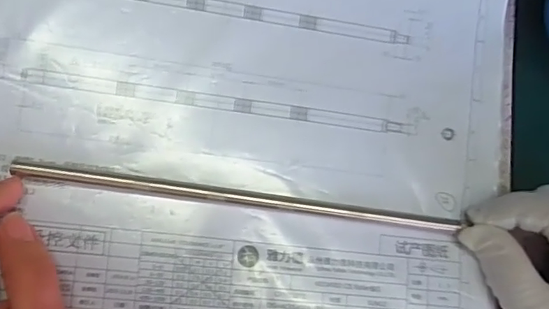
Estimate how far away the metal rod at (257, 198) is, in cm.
25.3
